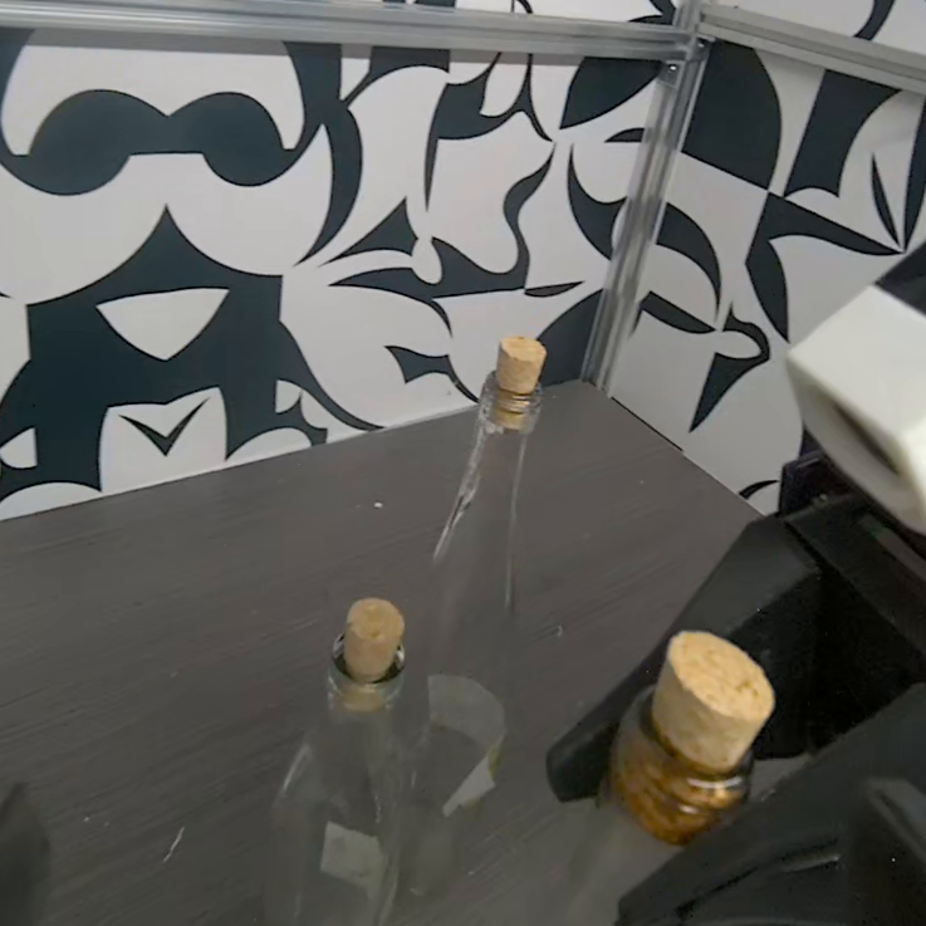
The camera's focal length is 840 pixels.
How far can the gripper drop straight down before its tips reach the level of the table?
The tips are 0.414 metres up.
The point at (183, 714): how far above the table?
Its height is 0.000 metres.
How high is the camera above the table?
The camera is at 0.501 metres.
